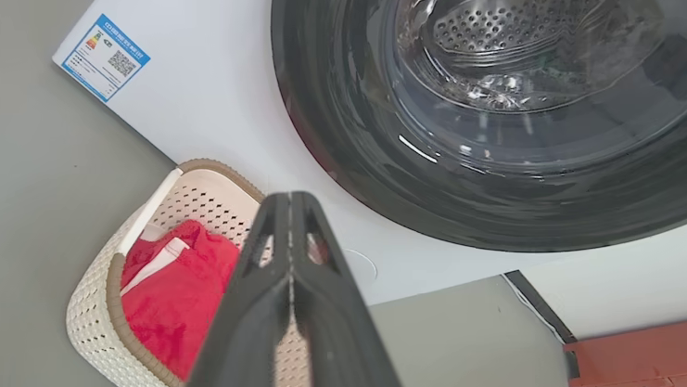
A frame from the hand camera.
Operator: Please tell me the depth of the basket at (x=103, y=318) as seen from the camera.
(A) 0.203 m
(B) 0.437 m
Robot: B
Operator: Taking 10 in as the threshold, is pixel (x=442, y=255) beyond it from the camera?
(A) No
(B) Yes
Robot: B
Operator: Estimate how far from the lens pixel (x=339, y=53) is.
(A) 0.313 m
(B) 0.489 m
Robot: B
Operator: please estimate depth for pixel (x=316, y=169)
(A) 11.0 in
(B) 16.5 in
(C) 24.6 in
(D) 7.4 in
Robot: C
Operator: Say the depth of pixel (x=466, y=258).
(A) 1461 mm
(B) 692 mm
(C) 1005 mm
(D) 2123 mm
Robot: B
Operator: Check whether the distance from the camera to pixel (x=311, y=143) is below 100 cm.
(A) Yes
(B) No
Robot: A
